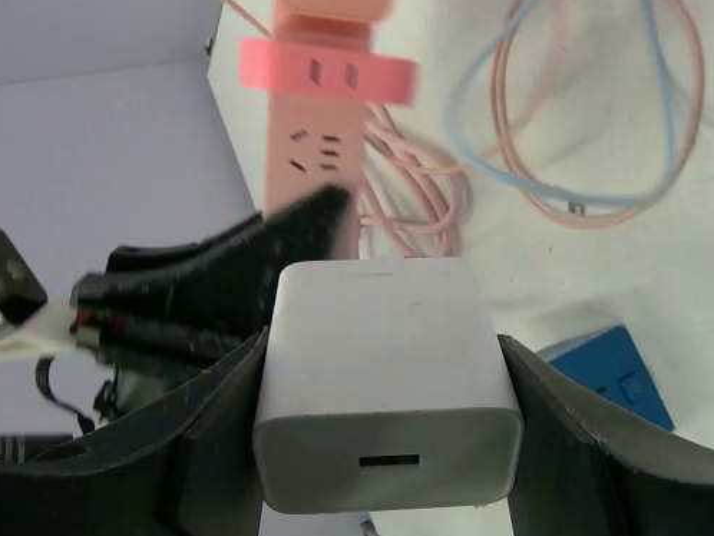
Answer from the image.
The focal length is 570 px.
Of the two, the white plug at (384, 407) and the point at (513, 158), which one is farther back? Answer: the point at (513, 158)
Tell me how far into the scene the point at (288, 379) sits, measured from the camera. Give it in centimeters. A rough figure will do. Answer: 12 centimeters
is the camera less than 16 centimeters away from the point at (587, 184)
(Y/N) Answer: N
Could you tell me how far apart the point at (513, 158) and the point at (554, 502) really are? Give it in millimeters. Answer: 240 millimeters
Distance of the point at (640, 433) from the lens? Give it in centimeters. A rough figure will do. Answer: 8 centimeters
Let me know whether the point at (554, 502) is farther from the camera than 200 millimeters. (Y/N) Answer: N
